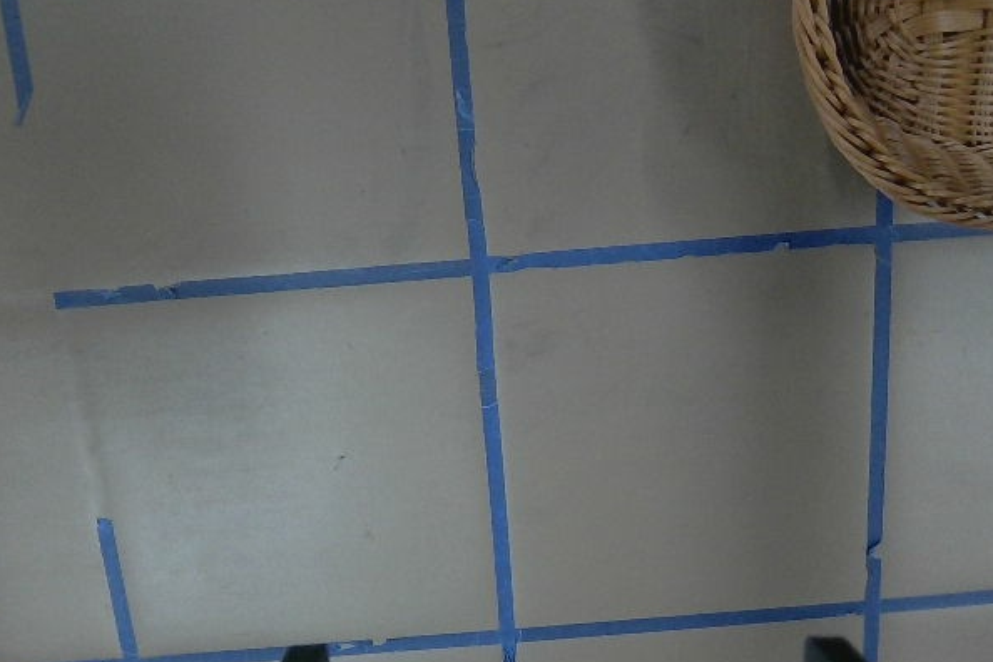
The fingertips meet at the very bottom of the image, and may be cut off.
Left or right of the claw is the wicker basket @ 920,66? right
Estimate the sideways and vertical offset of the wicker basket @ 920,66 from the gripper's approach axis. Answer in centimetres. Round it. right 21 centimetres, then up 20 centimetres
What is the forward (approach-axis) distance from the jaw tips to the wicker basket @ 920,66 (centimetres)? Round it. 28 centimetres
